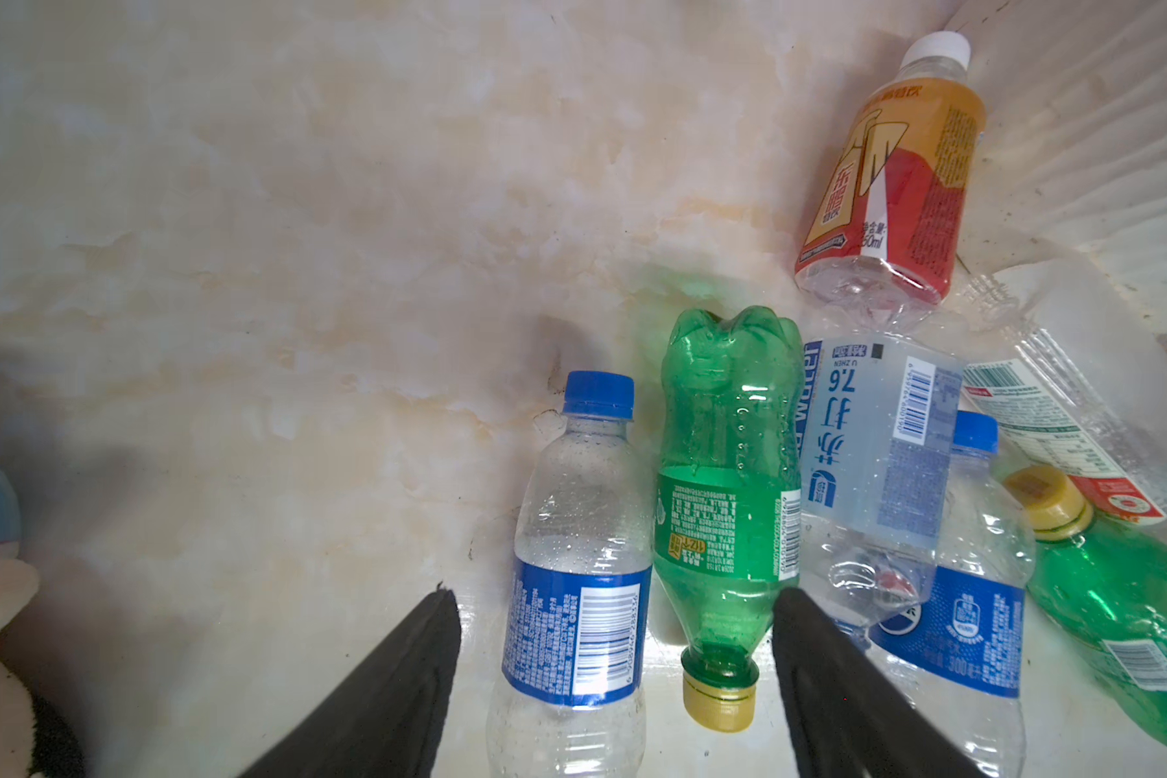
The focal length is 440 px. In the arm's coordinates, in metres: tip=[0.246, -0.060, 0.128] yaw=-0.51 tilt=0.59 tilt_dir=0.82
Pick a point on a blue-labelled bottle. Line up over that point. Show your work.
Blue-labelled bottle: pixel (573, 572)
Where the gripper would land: (583, 542)
Error right in the image ≈ -0.004 m
Error up in the image ≈ -0.009 m
Image right, in the arm's axes = (cos(yaw), sin(yaw)) = (cos(-0.51), sin(-0.51)) = (0.873, -0.488)
Image up, in the arm's axes = (-sin(yaw), cos(yaw)) = (0.488, 0.873)
Move = error right × image right + error up × image up = -0.004 × (0.873, -0.488) + (-0.009) × (0.488, 0.873) = (-0.008, -0.006) m
Goal = tip + move = (0.246, -0.060) + (-0.008, -0.006) = (0.238, -0.066) m
Length of the move = √((-0.008)² + (-0.006)²) = 0.010 m
Lined up before the move (within 0.02 m)? 0.010 < 0.02, so yes
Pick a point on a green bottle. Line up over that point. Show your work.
Green bottle: pixel (722, 471)
Where the gripper would land: (583, 542)
Error right in the image ≈ 0.052 m
Error up in the image ≈ 0.022 m
Image right, in the arm's axes = (cos(yaw), sin(yaw)) = (cos(-0.51), sin(-0.51)) = (0.873, -0.488)
Image up, in the arm's axes = (-sin(yaw), cos(yaw)) = (0.488, 0.873)
Move = error right × image right + error up × image up = 0.052 × (0.873, -0.488) + 0.022 × (0.488, 0.873) = (0.056, -0.006) m
Goal = tip + move = (0.246, -0.060) + (0.056, -0.006) = (0.302, -0.066) m
Length of the move = √(0.056² + (-0.006)²) = 0.056 m
Lined up before the move (within 0.02 m)? 0.056 ≥ 0.02, so no
